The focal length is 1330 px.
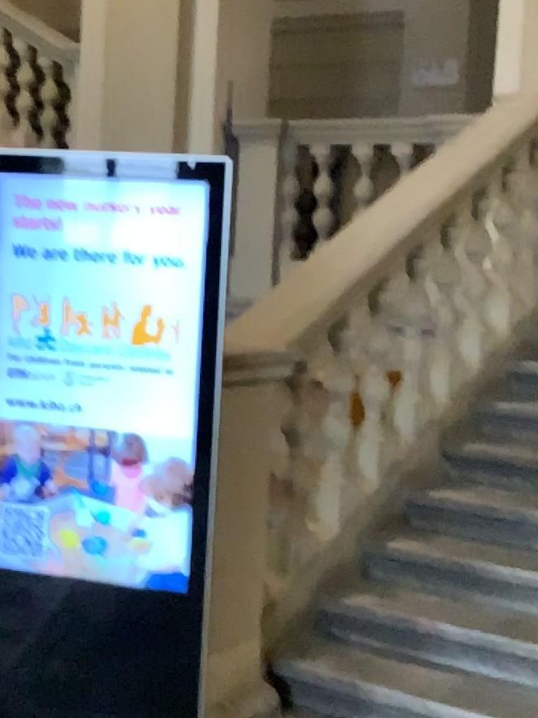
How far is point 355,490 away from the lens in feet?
15.6

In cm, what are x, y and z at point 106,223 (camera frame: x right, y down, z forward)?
(-44, -37, 358)

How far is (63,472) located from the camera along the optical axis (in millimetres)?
3664

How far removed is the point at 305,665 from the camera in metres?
4.30

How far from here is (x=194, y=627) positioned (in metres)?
3.66

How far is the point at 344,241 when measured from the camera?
15.4 feet

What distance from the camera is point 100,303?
359 centimetres

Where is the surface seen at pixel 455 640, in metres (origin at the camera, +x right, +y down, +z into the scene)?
(0.60, 0.90, 4.29)

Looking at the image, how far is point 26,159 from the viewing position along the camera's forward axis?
3666 mm

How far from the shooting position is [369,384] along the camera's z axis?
4.79m

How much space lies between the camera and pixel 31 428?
3.68m
